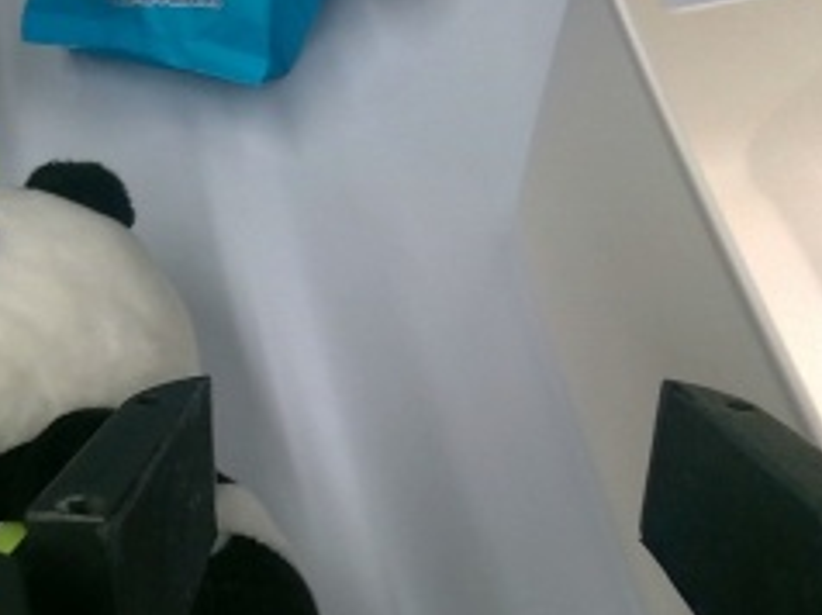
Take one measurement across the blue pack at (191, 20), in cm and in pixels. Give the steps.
Actual size ≈ 12.2 cm
Edges: (22, 20), (312, 20)
Apparent size = 312 − 22 = 290 px
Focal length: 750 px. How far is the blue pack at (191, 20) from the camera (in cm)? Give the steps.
Depth = focal length × actual size ÷ apparent size = 750 × 12.2 ÷ 290 = 31.6 cm
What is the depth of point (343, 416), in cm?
28.8
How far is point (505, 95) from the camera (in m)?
0.341
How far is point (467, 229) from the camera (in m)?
0.316
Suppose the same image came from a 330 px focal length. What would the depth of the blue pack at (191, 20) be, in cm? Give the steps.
Depth = focal length × actual size ÷ apparent size = 330 × 12.2 ÷ 290 = 13.9 cm
